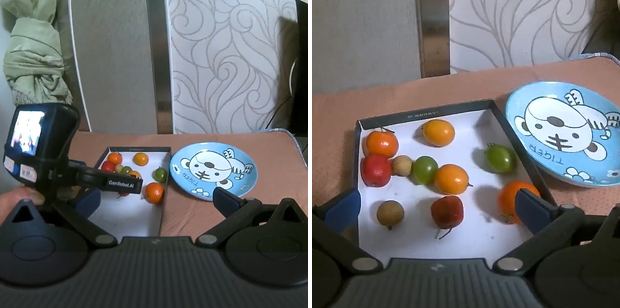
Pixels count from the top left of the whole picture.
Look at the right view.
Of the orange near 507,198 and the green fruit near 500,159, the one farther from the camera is the green fruit.
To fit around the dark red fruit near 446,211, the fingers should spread 2.8 cm.
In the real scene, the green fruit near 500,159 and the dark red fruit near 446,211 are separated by 8.4 cm, point to point.
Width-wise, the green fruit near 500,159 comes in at 3.3 cm.
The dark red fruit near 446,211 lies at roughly 20.2 cm from the camera.
